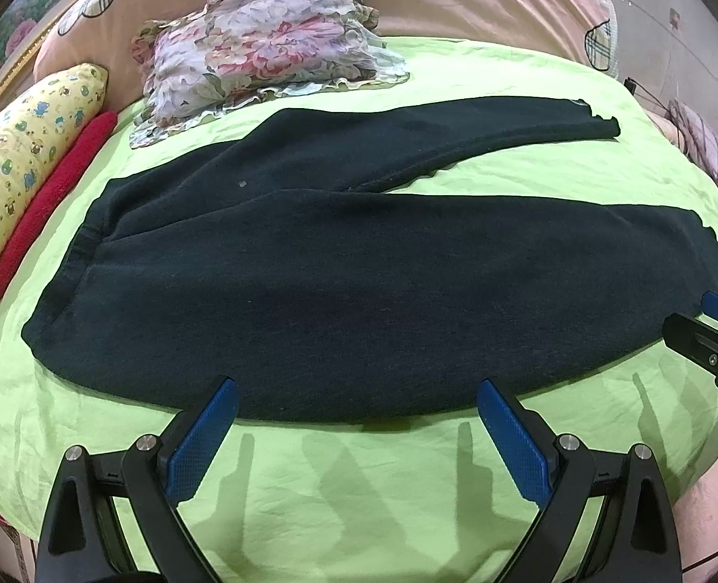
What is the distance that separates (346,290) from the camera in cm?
15.7

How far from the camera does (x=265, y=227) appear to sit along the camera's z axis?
0.606 feet

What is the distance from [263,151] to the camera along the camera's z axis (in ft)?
0.80

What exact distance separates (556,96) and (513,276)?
1.389 ft

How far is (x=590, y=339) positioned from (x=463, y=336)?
7.4cm

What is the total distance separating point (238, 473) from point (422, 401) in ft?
0.32

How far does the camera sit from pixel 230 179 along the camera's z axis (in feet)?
0.74

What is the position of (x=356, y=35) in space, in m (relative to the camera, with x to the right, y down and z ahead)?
(-0.004, -0.403, 0.349)

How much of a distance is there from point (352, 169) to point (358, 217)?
0.211 ft

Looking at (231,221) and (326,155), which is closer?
(231,221)

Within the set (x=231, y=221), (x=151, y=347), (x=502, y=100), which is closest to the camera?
(x=151, y=347)

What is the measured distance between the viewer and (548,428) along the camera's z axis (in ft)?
0.23

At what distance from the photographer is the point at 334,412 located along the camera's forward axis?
0.425 feet

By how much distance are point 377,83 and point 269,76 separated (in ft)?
0.53

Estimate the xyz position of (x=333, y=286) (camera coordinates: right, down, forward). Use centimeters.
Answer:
(-1.4, -0.3, 15.9)

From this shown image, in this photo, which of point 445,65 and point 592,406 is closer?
point 592,406

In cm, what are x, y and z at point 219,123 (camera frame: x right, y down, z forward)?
(-19.7, -23.7, 34.6)

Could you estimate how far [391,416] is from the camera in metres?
0.13

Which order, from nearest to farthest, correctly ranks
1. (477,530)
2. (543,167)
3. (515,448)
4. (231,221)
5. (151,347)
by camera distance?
(515,448) < (477,530) < (151,347) < (231,221) < (543,167)

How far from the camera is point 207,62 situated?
330mm

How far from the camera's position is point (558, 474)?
0.06 m

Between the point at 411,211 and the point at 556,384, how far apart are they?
0.13 metres

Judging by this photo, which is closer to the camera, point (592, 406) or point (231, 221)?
point (592, 406)
